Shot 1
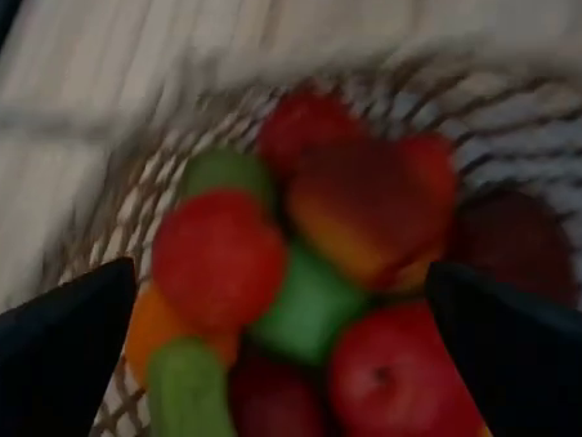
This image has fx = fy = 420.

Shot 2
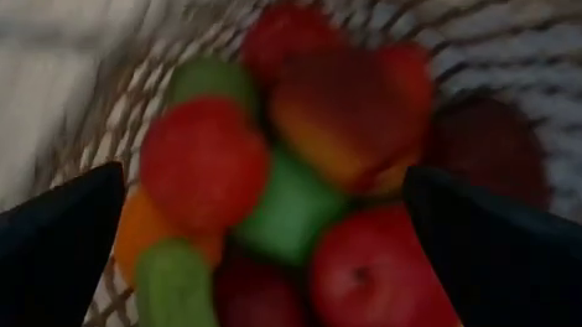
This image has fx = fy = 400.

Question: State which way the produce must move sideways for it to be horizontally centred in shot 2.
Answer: right

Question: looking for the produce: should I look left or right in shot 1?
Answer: left

